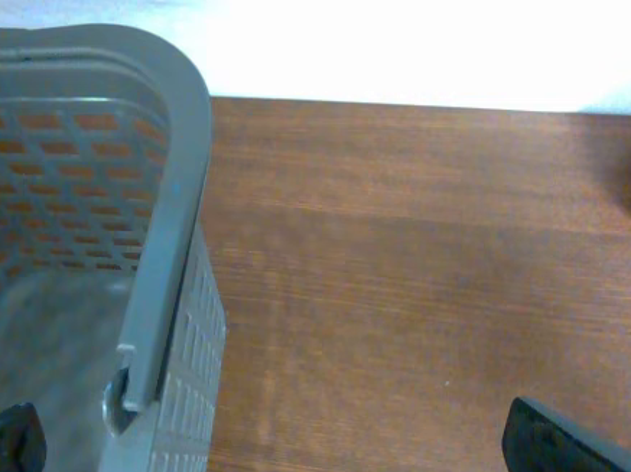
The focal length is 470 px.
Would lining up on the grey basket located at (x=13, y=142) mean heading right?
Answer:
No
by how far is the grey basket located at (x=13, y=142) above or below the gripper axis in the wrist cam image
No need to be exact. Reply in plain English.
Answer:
Roughly 3 millimetres up.
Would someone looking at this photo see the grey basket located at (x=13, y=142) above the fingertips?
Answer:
Yes.
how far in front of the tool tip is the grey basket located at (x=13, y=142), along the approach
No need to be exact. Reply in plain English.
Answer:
261 millimetres in the pointing direction.
